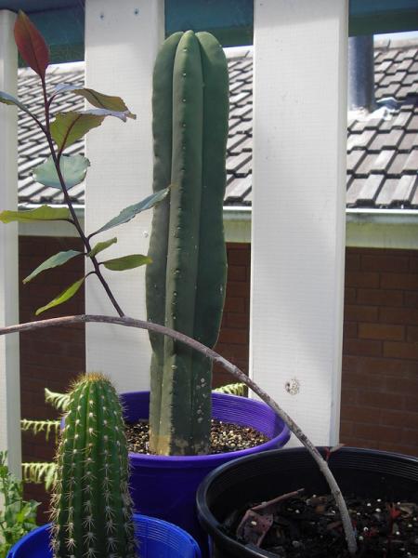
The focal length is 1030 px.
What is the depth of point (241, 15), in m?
1.160
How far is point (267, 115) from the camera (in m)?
1.090
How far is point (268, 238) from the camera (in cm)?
110.0
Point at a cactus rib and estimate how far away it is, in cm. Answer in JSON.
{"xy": [188, 235], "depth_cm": 102.7}
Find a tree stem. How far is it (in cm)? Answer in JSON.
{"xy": [69, 204], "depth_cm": 93.7}
